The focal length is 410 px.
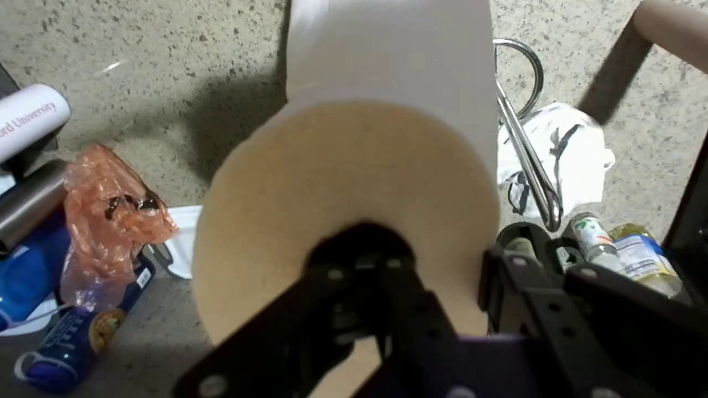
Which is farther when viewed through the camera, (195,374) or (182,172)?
(182,172)

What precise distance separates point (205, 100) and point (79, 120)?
0.776ft

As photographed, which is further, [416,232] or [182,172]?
[182,172]

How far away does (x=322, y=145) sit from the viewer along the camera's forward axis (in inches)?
4.97

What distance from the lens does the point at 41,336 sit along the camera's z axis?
76.9 centimetres

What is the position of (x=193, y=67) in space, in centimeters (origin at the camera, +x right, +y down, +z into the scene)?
(-24.7, -20.1, 61.4)

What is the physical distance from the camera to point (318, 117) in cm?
12.3

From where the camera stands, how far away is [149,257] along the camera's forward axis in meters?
0.869

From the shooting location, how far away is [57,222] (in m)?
0.730

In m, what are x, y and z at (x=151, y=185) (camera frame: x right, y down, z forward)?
(-0.384, -0.026, 0.757)

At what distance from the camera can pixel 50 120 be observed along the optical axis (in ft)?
2.114

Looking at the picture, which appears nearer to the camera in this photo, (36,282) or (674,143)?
(674,143)

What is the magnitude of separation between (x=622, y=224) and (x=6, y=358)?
113.2 cm

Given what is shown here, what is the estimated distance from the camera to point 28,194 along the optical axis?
2.145 ft

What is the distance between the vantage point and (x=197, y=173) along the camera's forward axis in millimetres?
729

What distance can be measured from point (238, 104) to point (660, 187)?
0.682 meters

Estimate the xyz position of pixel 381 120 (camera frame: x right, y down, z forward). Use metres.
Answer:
(0.008, -0.024, 0.125)

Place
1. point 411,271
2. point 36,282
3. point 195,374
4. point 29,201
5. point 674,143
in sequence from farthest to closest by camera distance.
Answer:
point 36,282 → point 29,201 → point 674,143 → point 411,271 → point 195,374

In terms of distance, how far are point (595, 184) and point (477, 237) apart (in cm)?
59.7

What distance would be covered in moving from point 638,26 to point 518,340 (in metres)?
0.577

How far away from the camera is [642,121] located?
0.588 metres

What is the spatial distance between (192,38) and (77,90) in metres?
0.232

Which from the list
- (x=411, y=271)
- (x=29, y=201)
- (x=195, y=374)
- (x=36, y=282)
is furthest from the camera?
(x=36, y=282)
